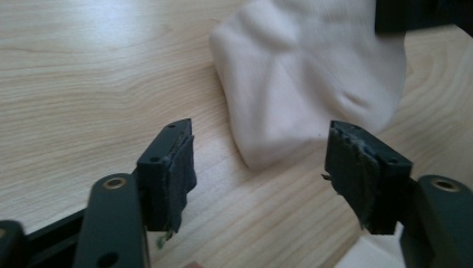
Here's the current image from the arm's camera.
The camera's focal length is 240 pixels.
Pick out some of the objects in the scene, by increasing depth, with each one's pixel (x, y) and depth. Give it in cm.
1. white cloth: [369, 251], 12.7 cm
2. white cloth: [286, 69], 13.0 cm

